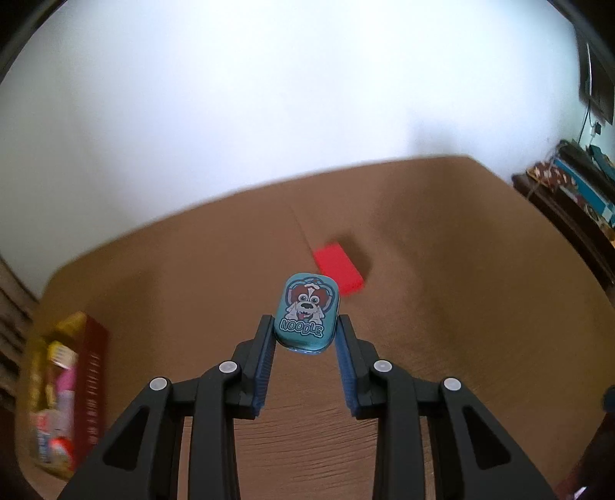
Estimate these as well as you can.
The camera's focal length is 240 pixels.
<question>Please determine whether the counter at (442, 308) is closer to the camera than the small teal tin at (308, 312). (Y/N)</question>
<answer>N</answer>
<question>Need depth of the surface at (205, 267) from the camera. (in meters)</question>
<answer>0.271 meters</answer>
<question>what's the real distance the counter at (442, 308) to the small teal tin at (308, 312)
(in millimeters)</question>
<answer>145 millimeters</answer>
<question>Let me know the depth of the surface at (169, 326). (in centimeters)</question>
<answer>21.9 centimeters</answer>
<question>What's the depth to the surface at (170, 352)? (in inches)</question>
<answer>7.8 inches</answer>
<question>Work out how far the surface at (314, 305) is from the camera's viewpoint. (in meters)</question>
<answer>0.113 meters</answer>
